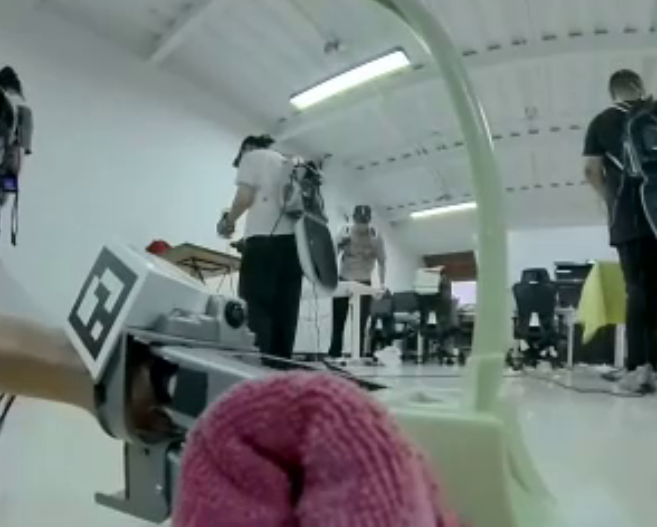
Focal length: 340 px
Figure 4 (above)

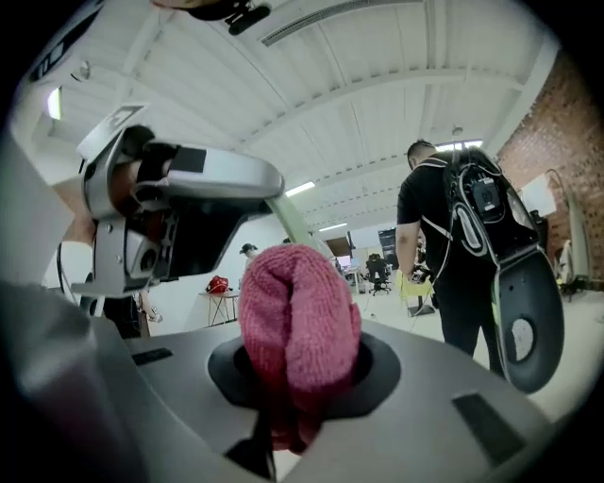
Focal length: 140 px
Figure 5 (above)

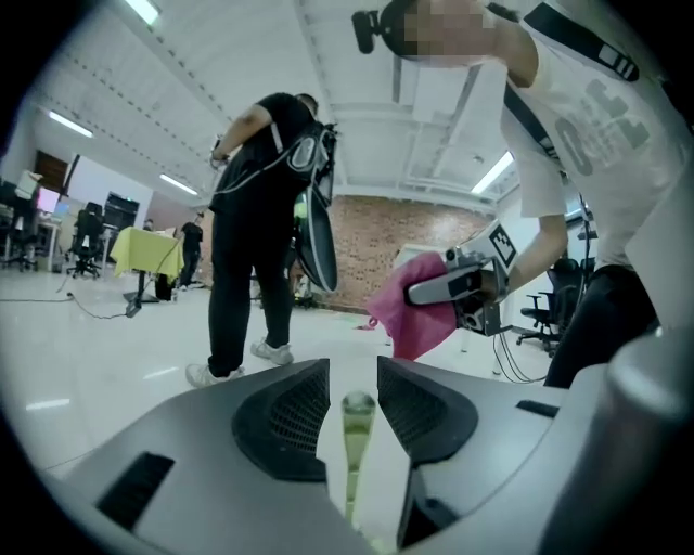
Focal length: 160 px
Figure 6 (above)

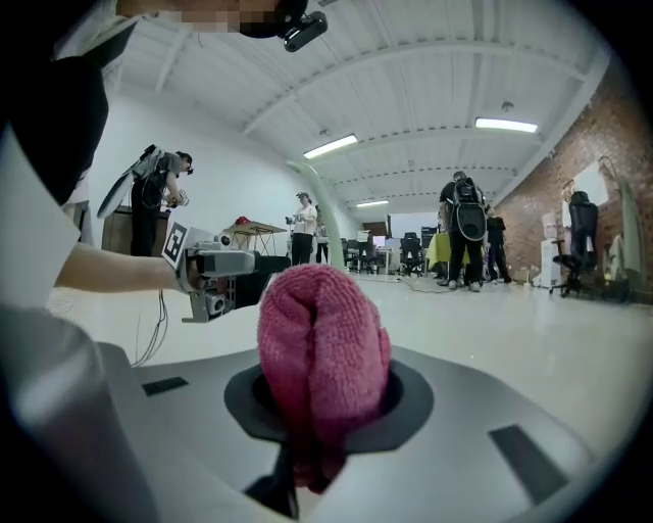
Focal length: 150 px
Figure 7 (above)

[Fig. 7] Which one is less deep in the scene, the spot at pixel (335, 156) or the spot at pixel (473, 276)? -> the spot at pixel (473, 276)
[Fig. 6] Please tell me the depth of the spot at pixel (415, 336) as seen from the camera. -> 0.19 meters
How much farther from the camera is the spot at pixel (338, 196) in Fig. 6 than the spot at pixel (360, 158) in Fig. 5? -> 0.95 meters
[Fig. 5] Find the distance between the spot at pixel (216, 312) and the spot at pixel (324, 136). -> 3.55 meters
